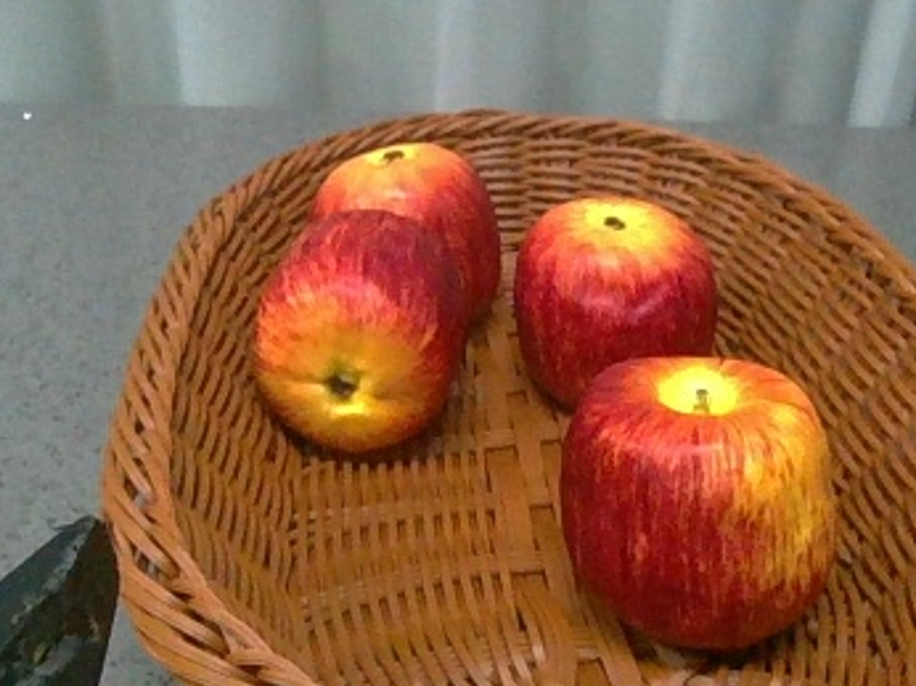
sideways offset the yellow-streaked apple near 697,501 vs gripper
Use centimetres. No need to be exact. Reply in plain English.

The left/right gap between the gripper fingers and the yellow-streaked apple near 697,501 measures 5 centimetres to the right.

The yellow-streaked apple near 697,501: how far in front of the fingers, along the direction the hand points? Use centimetres. No need to be exact. Reply in plain English.

Measured along the approach axis, the fingertips are short of the yellow-streaked apple near 697,501 by 11 centimetres.

